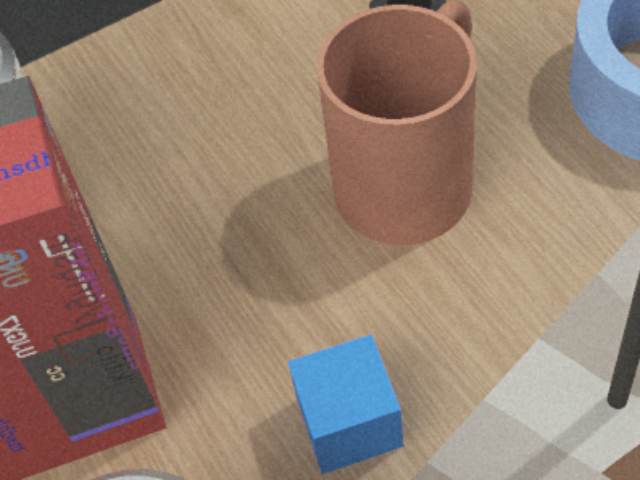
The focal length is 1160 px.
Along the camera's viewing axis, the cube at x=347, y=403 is 19.0in out.
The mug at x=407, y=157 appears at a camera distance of 20.0in.
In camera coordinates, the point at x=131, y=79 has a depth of 25.3in.
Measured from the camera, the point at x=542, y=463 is 19.7in away.
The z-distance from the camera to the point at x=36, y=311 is 16.7in.
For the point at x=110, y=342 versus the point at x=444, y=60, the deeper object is the point at x=444, y=60.
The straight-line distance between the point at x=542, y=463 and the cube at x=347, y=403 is 3.6in.
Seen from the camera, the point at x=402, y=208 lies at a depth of 21.3in.
